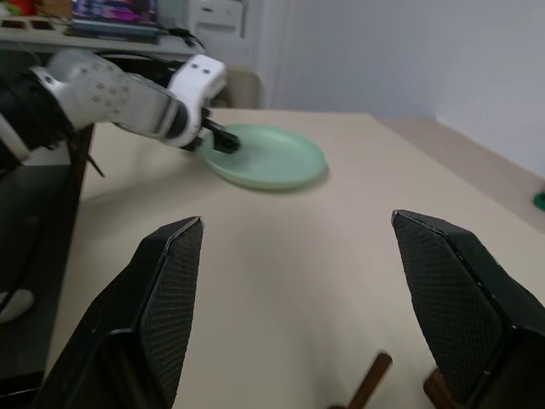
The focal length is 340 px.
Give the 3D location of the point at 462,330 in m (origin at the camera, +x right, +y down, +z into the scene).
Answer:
(0.039, 0.025, 0.067)

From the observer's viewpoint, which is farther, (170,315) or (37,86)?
(37,86)

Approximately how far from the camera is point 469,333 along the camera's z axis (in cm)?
6.5

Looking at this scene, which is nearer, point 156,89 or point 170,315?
point 170,315

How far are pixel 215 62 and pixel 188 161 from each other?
143 mm

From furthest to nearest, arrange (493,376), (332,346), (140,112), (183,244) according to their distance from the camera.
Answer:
(140,112) → (332,346) → (183,244) → (493,376)

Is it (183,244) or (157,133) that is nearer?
(183,244)

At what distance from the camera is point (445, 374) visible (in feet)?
0.241

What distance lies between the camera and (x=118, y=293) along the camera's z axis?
0.062 meters

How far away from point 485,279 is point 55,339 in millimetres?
291

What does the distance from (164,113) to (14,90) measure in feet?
0.446

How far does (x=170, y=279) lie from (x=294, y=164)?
1.560 feet

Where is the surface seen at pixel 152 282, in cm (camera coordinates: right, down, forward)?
(-2.2, 1.5, 6.4)

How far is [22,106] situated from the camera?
28.0 cm

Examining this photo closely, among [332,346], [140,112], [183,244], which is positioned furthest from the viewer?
[140,112]

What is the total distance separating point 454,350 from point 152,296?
0.206 feet

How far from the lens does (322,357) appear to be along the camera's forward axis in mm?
263

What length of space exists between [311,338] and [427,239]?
22.0 centimetres

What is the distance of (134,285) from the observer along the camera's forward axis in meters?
0.063

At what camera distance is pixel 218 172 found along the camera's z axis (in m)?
0.462

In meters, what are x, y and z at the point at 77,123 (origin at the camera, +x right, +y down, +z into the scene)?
(-0.179, -0.075, 0.314)

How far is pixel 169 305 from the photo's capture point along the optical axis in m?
0.070

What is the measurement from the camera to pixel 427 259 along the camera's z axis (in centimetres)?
8.1
